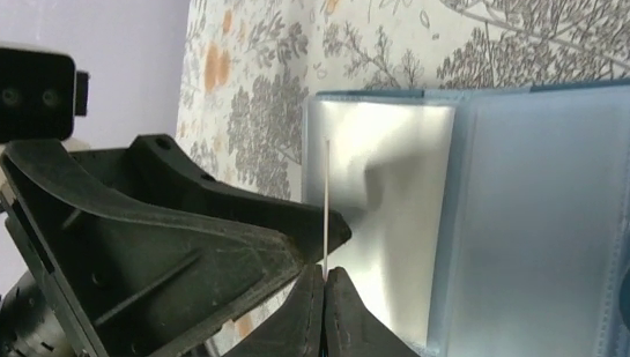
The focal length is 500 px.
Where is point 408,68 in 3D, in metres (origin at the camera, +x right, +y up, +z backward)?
(0.040, 0.046, -0.215)

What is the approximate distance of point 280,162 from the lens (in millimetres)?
330

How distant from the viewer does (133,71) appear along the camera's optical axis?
60.8 cm

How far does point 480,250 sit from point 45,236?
0.15 metres

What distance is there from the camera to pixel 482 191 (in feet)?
0.53

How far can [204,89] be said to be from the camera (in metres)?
0.50

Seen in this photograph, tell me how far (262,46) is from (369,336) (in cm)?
30.7

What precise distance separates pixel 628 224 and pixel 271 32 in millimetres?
280

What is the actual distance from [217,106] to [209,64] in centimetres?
5.5

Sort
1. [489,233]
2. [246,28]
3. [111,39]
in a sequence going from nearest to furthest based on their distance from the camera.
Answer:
1. [489,233]
2. [246,28]
3. [111,39]

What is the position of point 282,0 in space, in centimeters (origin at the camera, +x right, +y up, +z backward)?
(-2.1, 11.6, -33.8)

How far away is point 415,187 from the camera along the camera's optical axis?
186 millimetres

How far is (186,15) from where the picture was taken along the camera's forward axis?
0.61 m

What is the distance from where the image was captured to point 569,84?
5.75 inches

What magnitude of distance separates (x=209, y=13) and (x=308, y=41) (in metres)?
0.23

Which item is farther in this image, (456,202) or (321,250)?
(321,250)

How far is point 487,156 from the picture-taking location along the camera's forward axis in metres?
0.16

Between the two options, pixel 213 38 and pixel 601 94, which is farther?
pixel 213 38

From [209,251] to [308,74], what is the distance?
0.525 ft

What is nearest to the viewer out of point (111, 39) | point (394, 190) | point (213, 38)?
point (394, 190)

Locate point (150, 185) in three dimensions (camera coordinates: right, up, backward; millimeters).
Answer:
(-76, -4, -235)

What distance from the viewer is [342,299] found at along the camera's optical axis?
0.365 ft

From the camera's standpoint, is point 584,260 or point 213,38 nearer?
point 584,260
